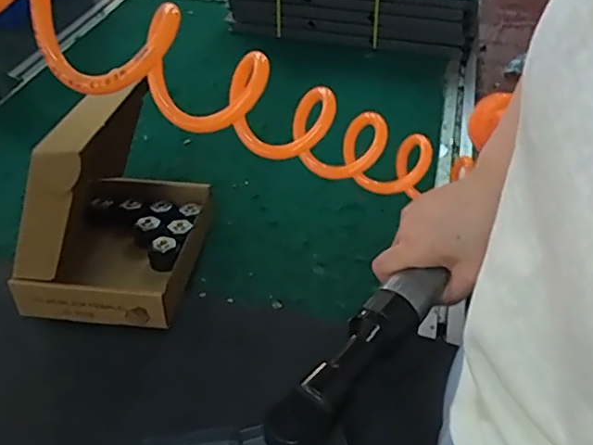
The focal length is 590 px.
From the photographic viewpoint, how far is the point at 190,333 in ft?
1.646

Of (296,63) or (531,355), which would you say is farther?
(296,63)

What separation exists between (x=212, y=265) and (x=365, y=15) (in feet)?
1.639

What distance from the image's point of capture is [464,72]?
2.792 ft

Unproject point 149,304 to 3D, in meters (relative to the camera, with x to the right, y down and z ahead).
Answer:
(-0.120, 0.067, 0.481)

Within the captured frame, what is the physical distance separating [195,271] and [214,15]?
58.8 cm

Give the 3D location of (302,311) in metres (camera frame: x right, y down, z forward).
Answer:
(0.005, 0.080, 0.527)

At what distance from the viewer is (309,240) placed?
59.9cm

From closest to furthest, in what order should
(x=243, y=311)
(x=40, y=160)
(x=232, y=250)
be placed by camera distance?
(x=40, y=160) → (x=243, y=311) → (x=232, y=250)

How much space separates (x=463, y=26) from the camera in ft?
2.781

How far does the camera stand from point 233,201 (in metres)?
0.652

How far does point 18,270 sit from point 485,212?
36.7 cm

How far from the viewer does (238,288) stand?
55.0 centimetres

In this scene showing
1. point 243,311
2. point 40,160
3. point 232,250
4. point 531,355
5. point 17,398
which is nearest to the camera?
point 531,355

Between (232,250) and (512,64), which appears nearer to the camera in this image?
(232,250)

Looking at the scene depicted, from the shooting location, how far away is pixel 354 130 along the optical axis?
0.431m

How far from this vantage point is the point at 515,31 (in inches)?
40.20

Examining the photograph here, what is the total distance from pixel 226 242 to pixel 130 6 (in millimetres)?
677

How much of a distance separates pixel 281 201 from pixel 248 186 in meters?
0.044

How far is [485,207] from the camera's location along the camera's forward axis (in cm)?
41.1

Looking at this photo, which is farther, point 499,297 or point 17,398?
point 17,398

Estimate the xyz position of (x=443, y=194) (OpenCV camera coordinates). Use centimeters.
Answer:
(10.9, -2.1, 43.7)

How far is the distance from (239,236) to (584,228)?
46.0 centimetres
